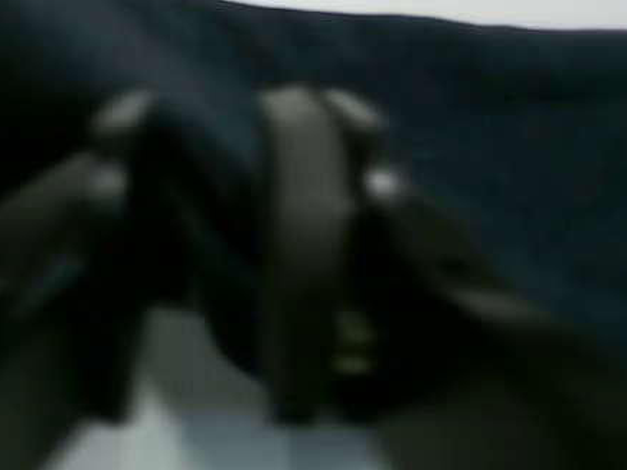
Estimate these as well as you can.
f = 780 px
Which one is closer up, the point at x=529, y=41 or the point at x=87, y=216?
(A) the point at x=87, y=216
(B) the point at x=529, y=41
(A) the point at x=87, y=216
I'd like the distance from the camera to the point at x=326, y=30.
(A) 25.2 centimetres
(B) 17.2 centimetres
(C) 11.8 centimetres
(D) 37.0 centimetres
(B) 17.2 centimetres
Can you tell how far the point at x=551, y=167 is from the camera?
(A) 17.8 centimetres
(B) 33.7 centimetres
(A) 17.8 centimetres
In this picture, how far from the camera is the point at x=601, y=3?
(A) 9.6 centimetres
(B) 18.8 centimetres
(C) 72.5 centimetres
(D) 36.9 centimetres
(B) 18.8 centimetres
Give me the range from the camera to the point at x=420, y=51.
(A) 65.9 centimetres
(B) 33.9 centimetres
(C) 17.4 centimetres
(C) 17.4 centimetres
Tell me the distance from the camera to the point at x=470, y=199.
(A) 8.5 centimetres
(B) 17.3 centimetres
(B) 17.3 centimetres
